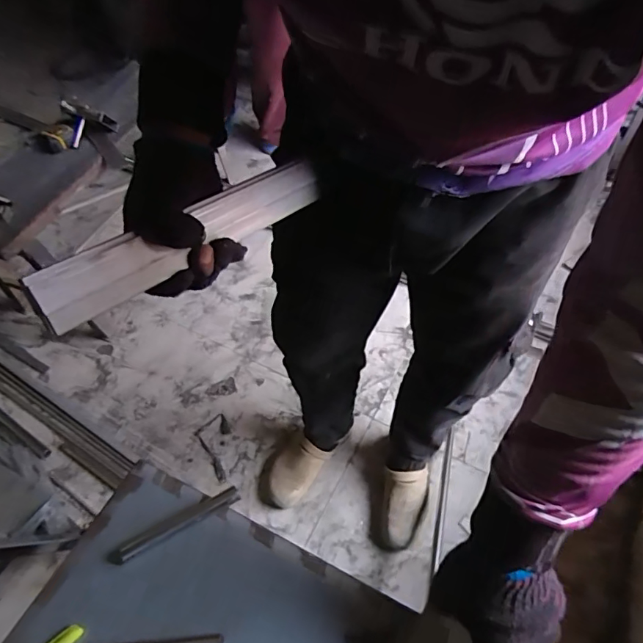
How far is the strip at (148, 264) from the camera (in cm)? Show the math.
Opposite edges: (34, 310), (315, 181)
True size ≈ 28.0 cm
Apparent size = √((315 - 34)² + (310 - 181)²) = 309 px
Focal length ≈ 470 px
Depth = focal length · true size / apparent size = 470 · 28.0 / 309 = 42.6 cm
